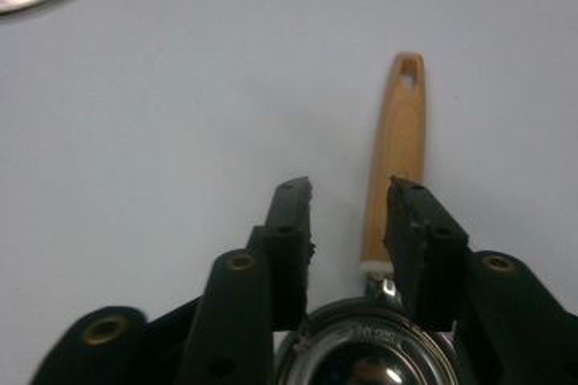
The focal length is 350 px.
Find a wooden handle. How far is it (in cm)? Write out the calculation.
Pixel: (400, 132)
Edges: (373, 161), (421, 168)
Size in the image = √((421 - 373)² + (168 - 161)²) = 49 px
Actual size ≈ 2.1 cm
Distance = focal length · actual size / size in the image = 350 · 2.1 / 49 = 15.0 cm
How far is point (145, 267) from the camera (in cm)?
15.6
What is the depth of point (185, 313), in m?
0.067
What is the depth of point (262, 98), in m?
0.193
